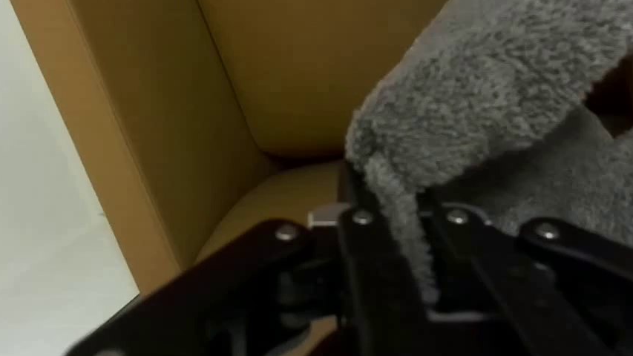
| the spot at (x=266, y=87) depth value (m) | 0.85 |
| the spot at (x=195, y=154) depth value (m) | 0.78 |
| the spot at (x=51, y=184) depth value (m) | 1.42 |
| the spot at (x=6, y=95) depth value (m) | 1.31 |
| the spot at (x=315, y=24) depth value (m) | 0.76 |
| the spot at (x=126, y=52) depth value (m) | 0.69 |
